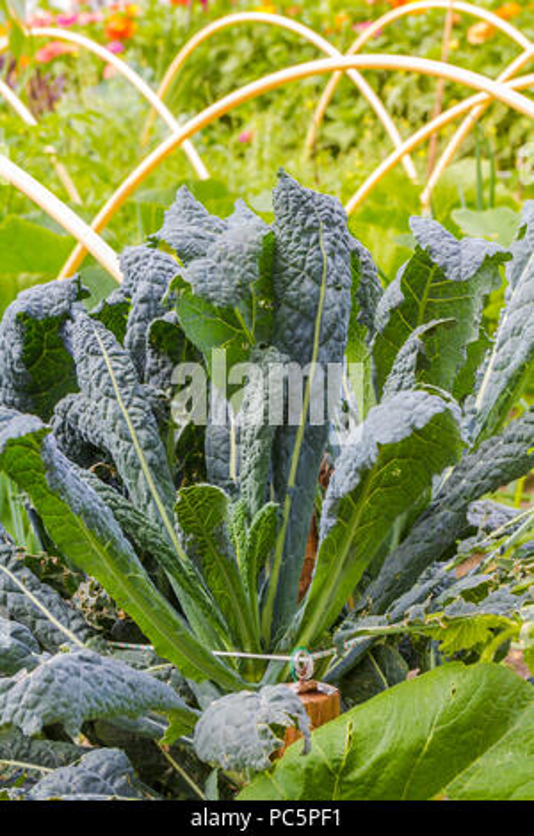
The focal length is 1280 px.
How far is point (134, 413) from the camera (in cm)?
114.2
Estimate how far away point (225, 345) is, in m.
1.141
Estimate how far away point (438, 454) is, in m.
1.034
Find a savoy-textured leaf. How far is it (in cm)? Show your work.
Location: (305, 342)
Edge pixels: (283, 623), (315, 192)
Size in pixels = sqrt((315 - 283)^2 + (623 - 192)^2) = 432 px
Physical size: about 38.0 cm
Depth = focal length * physical size / size in pixels = 1280 * 38.0 / 432 = 112.6 cm
